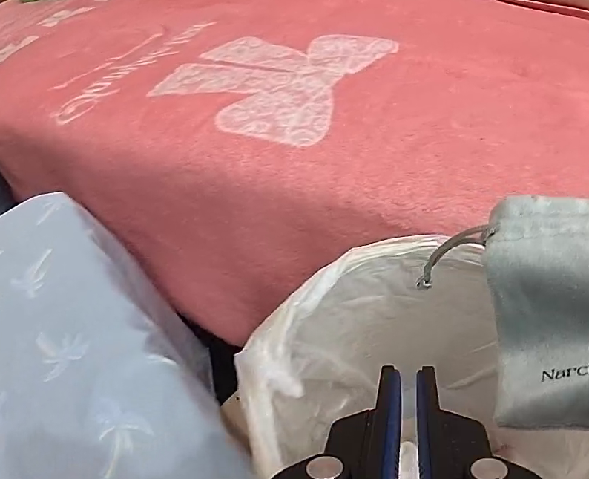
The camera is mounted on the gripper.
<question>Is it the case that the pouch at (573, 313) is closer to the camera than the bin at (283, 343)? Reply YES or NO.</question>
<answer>YES.</answer>
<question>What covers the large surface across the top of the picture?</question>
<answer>It is covered by a pink blanket with a pale bow design and lettering.</answer>
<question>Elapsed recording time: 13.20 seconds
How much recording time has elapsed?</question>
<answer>The elapsed recording time is 13.20 seconds.</answer>
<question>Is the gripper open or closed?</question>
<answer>The gripper is slightly open, with a narrow gap between its two fingertips.</answer>
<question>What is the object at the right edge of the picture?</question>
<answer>It is a grey drawstring pouch with dark lettering on it.</answer>
